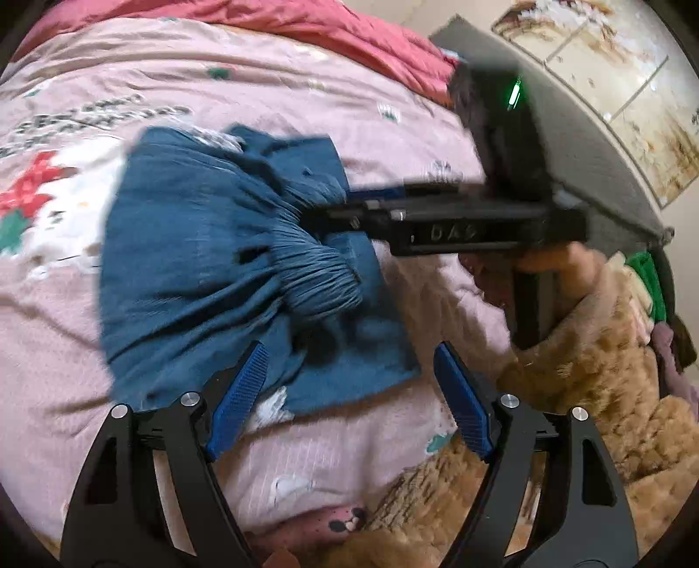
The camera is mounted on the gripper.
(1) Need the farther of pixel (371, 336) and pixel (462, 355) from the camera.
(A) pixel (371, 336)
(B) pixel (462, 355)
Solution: (B) pixel (462, 355)
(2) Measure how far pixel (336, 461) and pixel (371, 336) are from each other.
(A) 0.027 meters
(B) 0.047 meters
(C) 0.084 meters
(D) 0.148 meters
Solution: (C) 0.084 meters
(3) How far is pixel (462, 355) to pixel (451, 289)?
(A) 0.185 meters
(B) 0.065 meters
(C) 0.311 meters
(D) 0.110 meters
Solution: (B) 0.065 meters
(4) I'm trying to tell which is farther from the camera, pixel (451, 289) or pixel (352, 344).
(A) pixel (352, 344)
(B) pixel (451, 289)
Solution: (B) pixel (451, 289)
